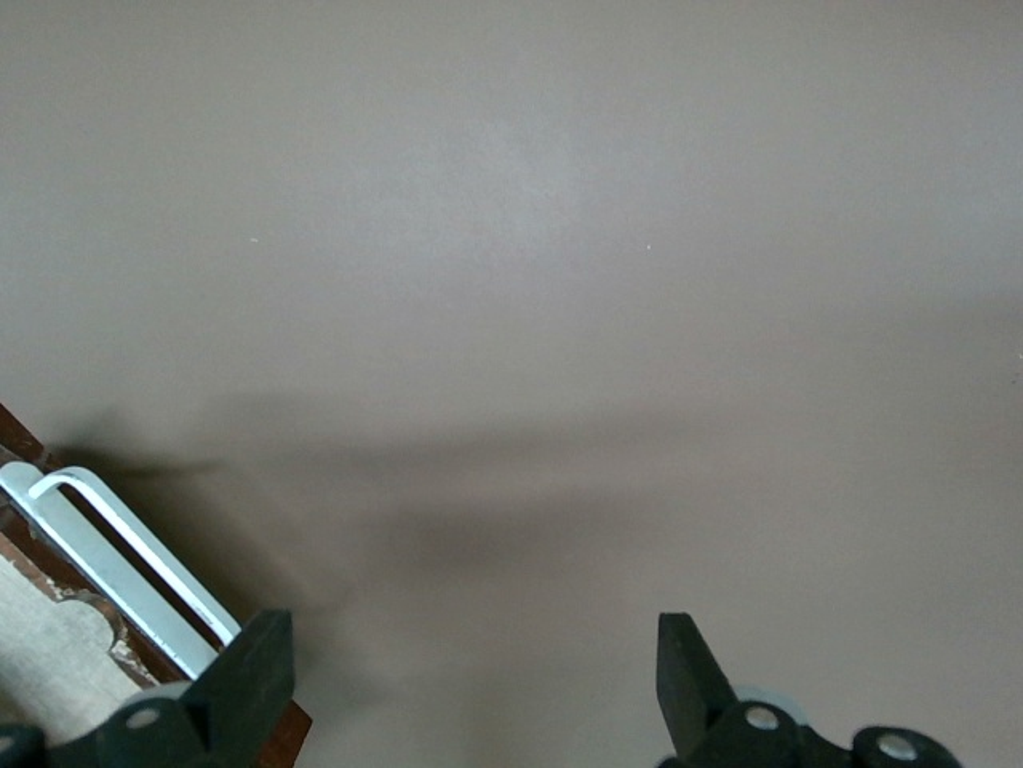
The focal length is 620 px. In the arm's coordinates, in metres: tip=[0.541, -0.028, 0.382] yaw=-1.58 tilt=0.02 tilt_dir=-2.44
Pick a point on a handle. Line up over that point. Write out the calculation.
Handle: at (138, 562)
Going straight down, the gripper lands at: (493, 373)
Error right in the image ≈ -0.231 m
Error up in the image ≈ -0.098 m
Image right, in the arm's axes = (cos(yaw), sin(yaw)) = (cos(-1.58), sin(-1.58)) = (-0.009, -1.000)
Image up, in the arm's axes = (-sin(yaw), cos(yaw)) = (1.000, -0.009)
Move = error right × image right + error up × image up = -0.231 × (-0.009, -1.000) + (-0.098) × (1.000, -0.009) = (-0.096, 0.232) m
Goal = tip + move = (0.541, -0.028) + (-0.096, 0.232) = (0.445, 0.204) m
Distance to move = √((-0.096)² + 0.232²) = 0.251 m
Lined up already (within 0.02 m)? 0.251 ≥ 0.02, so no
